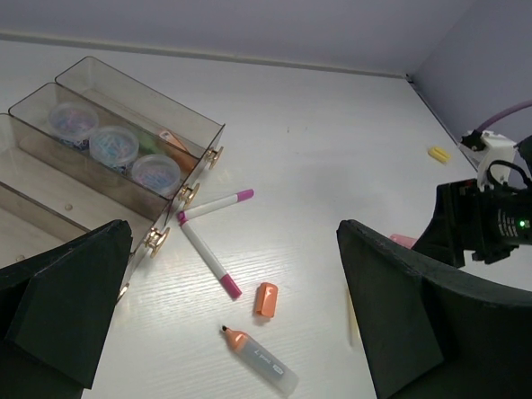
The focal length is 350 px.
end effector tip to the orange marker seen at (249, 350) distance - 11.5 inches
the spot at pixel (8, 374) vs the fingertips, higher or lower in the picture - lower
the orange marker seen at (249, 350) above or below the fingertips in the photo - below
